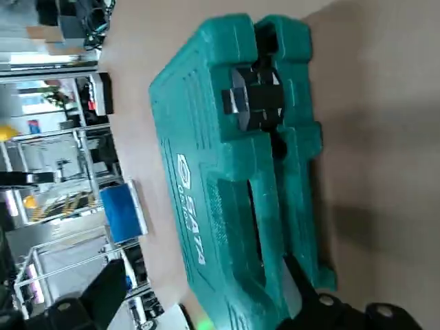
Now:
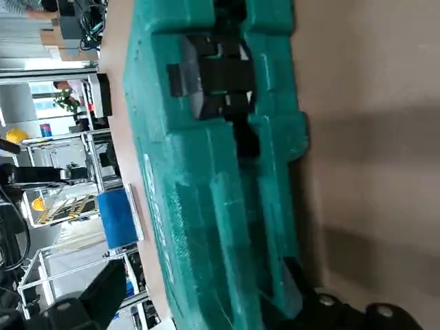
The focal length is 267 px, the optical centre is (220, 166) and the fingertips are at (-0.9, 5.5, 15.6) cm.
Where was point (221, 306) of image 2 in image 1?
[252, 275]
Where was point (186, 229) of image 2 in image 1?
[224, 216]
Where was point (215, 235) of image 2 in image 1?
[251, 219]
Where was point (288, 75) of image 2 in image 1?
[307, 93]
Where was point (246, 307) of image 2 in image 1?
[277, 271]
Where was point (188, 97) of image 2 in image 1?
[237, 114]
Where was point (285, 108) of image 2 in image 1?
[304, 119]
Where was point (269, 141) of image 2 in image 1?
[295, 146]
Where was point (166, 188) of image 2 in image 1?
[208, 183]
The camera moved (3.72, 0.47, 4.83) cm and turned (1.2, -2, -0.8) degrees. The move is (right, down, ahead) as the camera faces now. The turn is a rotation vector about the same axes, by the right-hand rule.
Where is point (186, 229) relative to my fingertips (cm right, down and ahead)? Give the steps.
In image 1: (224, 216)
Lens distortion: small
With the camera's turn undone = (224, 216) rotated by (-1.2, 2, 0.8) degrees = (233, 222)
Shift in x = 233 − 186 = 47 px
Pixels from centre = 233 − 220 = 13 px
Depth = (focal length × move right − pixels from centre × move ahead) / shift = (267 × 3.72 − 13 × 4.83) / 47 = (993.24 − 62.79) / 47 = 930.45 / 47 = 19.8 cm
Right of the camera = (x − centre x) × depth / focal length = (186 − 220) × 19.8 / 267 = -2.5 cm
Down from the camera = (y − centre y) × depth / focal length = (229 − 166) × 19.8 / 267 = 4.7 cm
From the fingertips = (right, down, depth) − fingertips = (-2.5, 4.7, 19.8) − (-0.9, 5.5, 15.6) = (-1.6, -0.8, 4.2) cm
Between the fingers? no
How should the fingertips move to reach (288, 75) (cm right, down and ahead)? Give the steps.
In image 1: (307, 93)
Lens distortion: small
With the camera's turn undone = (307, 93) rotated by (-1.2, 2, 0.8) degrees = (318, 99)
Shift in x = 318 − 288 = 30 px
Pixels from centre = 318 − 220 = 98 px
Depth = (focal length × move right − pixels from centre × move ahead) / shift = (267 × 3.72 − 98 × 4.83) / 30 = (993.24 − 473.34) / 30 = 519.9 / 30 = 17.3 cm
Right of the camera = (x − centre x) × depth / focal length = (288 − 220) × 17.3 / 267 = 4.4 cm
Down from the camera = (y − centre y) × depth / focal length = (75 − 166) × 17.3 / 267 = -5.9 cm
From the fingertips = (right, down, depth) − fingertips = (4.4, -5.9, 17.3) − (-0.9, 5.5, 15.6) = (5.3, -11.4, 1.7) cm
Between the fingers? no
